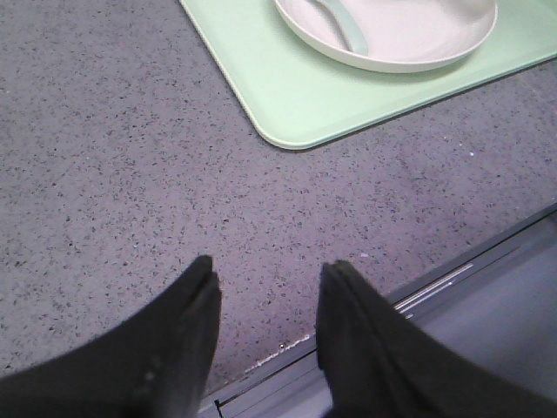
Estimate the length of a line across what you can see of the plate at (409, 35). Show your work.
Physical size ≈ 17.3 cm
Edge pixels: (298, 36), (487, 36)
Size in the image = 487 - 298 = 189 px
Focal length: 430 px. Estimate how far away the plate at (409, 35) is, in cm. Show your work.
Distance from the camera = focal length × physical size / size in the image = 430 × 17.3 / 189 = 39.4 cm
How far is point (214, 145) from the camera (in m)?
0.34
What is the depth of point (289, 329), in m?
0.27
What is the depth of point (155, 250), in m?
0.29
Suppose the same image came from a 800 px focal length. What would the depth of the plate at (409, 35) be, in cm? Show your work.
Distance from the camera = focal length × physical size / size in the image = 800 × 17.3 / 189 = 73.2 cm
